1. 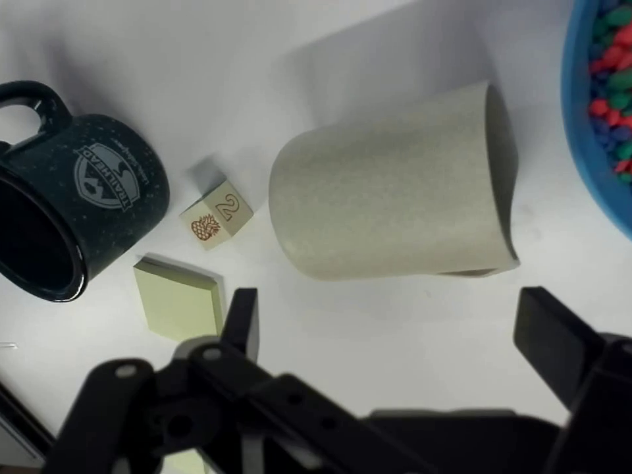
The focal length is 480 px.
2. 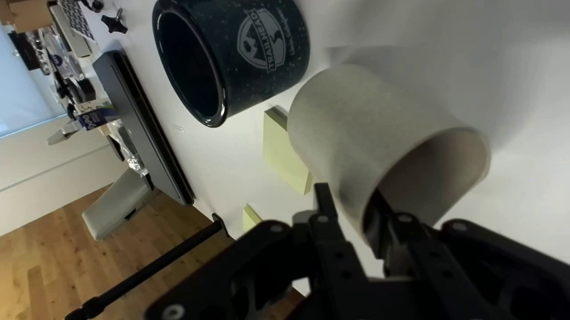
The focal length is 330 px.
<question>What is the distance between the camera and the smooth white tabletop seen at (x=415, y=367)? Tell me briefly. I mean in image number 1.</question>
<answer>Looks like 35.5 centimetres.</answer>
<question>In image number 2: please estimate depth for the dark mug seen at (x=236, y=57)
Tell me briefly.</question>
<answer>I'd say 23.4 centimetres.</answer>
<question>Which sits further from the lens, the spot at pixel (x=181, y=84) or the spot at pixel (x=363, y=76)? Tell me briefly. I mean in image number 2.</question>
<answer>The spot at pixel (x=181, y=84), I'd say.</answer>
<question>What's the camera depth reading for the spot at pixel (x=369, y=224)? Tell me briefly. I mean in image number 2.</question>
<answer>About 15.2 centimetres from the camera.</answer>
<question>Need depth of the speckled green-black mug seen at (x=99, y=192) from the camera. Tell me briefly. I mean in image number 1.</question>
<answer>About 29.3 centimetres from the camera.</answer>
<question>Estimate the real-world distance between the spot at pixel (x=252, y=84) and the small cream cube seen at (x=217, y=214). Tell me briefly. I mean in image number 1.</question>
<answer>Roughly 8.3 centimetres in a straight line.</answer>
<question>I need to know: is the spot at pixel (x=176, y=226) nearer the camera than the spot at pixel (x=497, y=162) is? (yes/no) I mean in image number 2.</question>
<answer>no</answer>
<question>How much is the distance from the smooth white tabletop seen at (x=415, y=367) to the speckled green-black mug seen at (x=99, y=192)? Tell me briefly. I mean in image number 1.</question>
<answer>Close to 24.8 centimetres.</answer>
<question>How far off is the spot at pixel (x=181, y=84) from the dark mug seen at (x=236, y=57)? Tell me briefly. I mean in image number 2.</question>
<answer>I'd say 9.1 centimetres.</answer>
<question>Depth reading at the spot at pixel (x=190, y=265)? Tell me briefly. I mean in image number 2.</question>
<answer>Looks like 231.9 centimetres.</answer>
